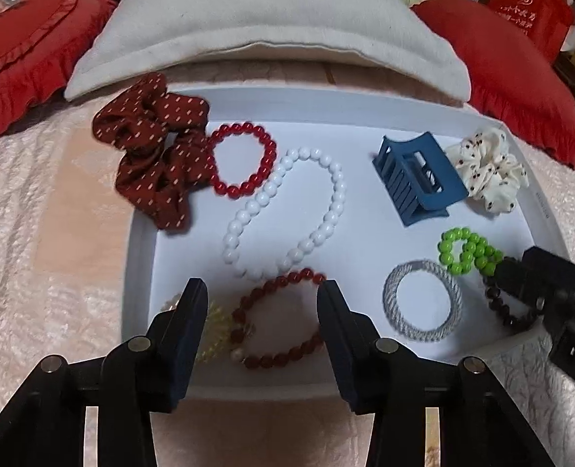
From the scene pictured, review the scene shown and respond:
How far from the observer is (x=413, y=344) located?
0.171m

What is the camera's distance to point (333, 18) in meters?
0.225

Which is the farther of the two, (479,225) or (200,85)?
(200,85)

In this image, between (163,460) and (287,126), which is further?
(287,126)

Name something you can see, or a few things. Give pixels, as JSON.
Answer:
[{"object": "dark red bracelet", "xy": [281, 319]}]

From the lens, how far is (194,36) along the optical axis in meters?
0.219

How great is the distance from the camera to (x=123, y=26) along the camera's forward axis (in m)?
0.208

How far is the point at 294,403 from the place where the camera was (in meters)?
0.149

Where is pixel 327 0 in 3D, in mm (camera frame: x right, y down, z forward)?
(42, -211, 219)

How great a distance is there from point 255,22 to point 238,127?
10.1 centimetres

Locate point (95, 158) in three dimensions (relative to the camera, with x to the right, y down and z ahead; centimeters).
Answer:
(-15.1, -5.8, 20.2)

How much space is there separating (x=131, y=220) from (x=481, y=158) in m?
0.274

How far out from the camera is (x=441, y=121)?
0.842 feet

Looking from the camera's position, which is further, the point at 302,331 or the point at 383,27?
the point at 383,27

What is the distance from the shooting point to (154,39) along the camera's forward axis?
0.216 metres

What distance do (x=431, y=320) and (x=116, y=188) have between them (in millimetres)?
208

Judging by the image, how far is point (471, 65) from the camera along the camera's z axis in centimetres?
31.7

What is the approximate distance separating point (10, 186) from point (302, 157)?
253 millimetres
